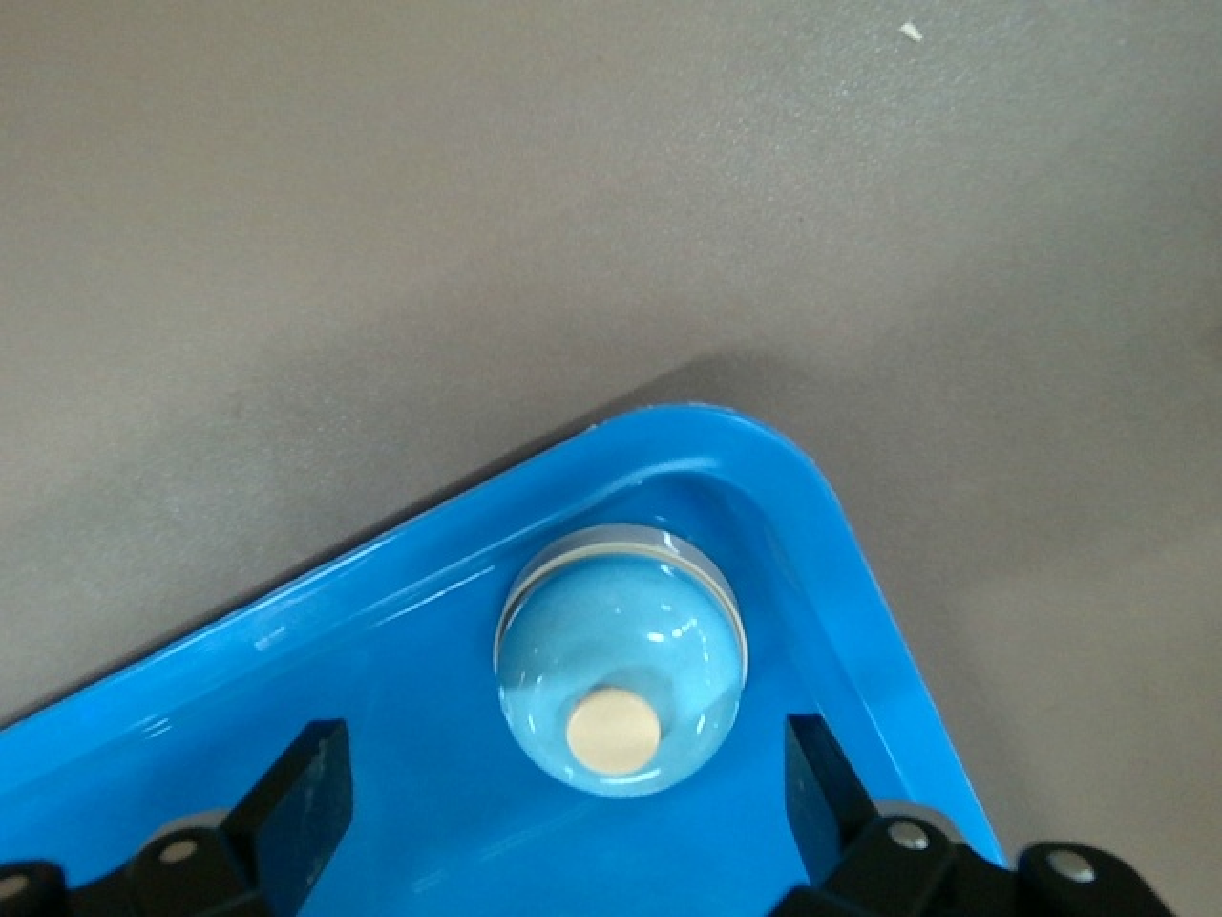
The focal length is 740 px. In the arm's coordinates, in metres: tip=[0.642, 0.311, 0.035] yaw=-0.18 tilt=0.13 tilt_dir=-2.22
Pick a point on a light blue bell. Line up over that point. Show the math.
Light blue bell: pixel (621, 656)
Spot straight below the gripper: (566, 730)
Gap right in the image ≈ 0.012 m
Gap up in the image ≈ 0.017 m
Image right, in the arm's axes = (cos(yaw), sin(yaw)) = (cos(-0.18), sin(-0.18)) = (0.984, -0.179)
Image up, in the arm's axes = (-sin(yaw), cos(yaw)) = (0.179, 0.984)
Move = gap right × image right + gap up × image up = 0.012 × (0.984, -0.179) + 0.017 × (0.179, 0.984) = (0.015, 0.015) m
New position = tip + move = (0.642, 0.311) + (0.015, 0.015) = (0.657, 0.326) m
Length of the move = √(0.015² + 0.015²) = 0.021 m
Already lined up (within 0.02 m)? 0.021 ≥ 0.02, so no
